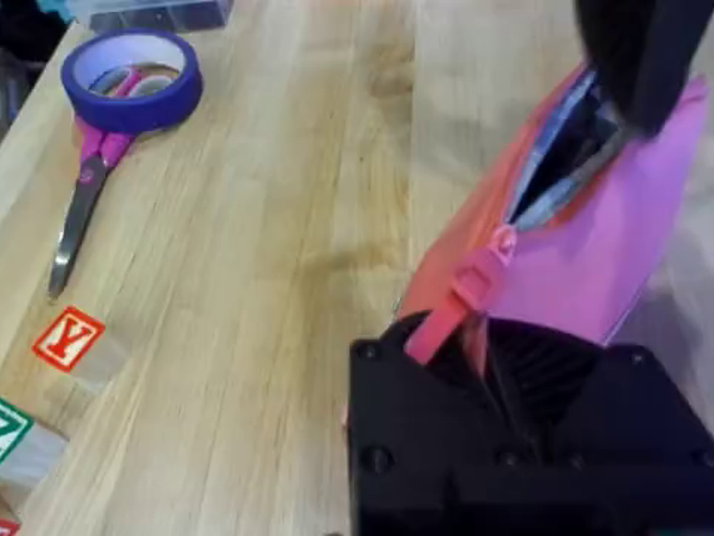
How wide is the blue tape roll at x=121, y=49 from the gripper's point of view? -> 9.2 centimeters
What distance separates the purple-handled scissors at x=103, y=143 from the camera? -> 38.8 centimeters
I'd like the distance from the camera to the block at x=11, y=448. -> 25.2 centimeters
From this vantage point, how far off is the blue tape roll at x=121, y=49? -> 42.4 centimeters
